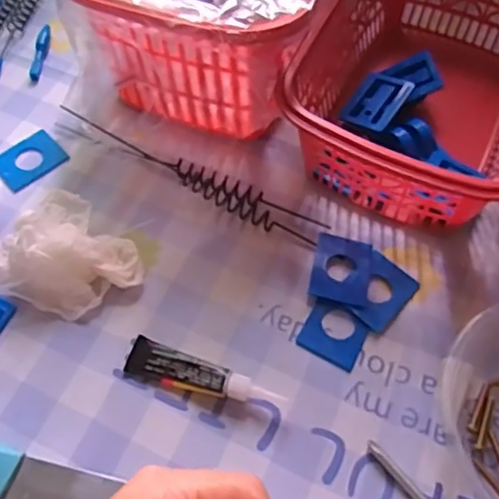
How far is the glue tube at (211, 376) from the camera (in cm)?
31.3
